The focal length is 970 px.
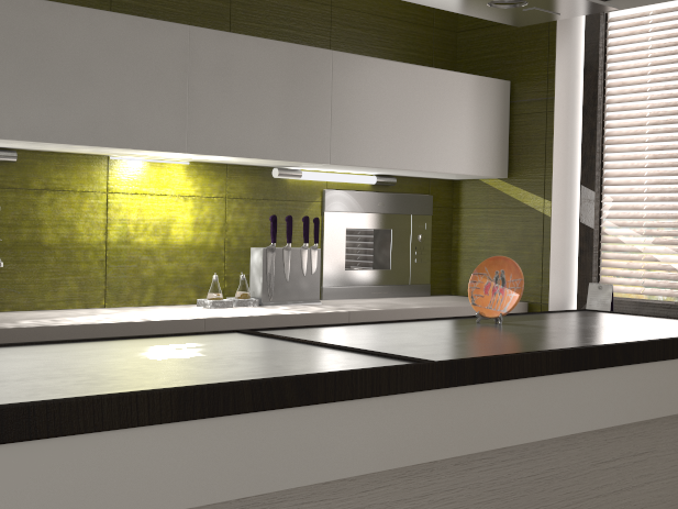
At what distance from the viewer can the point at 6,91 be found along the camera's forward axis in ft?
9.28

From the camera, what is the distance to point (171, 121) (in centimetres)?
322

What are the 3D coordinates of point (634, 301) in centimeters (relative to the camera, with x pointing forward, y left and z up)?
(413, -122, -20)

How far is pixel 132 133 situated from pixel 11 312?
28.4 inches

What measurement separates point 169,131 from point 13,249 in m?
0.66

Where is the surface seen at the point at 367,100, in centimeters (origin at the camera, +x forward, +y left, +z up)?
(381, -11, 60)

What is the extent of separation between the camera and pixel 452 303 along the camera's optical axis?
4.11m

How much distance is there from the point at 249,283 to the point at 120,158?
2.34ft

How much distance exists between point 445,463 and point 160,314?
52.4 inches

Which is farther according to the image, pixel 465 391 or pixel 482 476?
pixel 482 476

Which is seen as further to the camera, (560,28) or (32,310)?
(560,28)

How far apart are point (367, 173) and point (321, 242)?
0.37 metres

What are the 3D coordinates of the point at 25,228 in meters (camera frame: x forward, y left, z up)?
(3.23, 1.06, 0.09)

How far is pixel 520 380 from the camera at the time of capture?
2.11m

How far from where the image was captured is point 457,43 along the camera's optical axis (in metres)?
4.64

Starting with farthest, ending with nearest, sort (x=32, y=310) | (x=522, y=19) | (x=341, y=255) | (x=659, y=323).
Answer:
(x=341, y=255)
(x=32, y=310)
(x=659, y=323)
(x=522, y=19)

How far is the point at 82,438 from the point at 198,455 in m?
0.21

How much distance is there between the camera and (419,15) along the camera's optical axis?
4.46m

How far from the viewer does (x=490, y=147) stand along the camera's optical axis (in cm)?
432

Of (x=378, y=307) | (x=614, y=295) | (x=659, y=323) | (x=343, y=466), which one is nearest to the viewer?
(x=343, y=466)

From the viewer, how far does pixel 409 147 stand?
3.98m

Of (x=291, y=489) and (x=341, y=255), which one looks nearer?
(x=291, y=489)

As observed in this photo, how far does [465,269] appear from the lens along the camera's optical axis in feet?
15.1
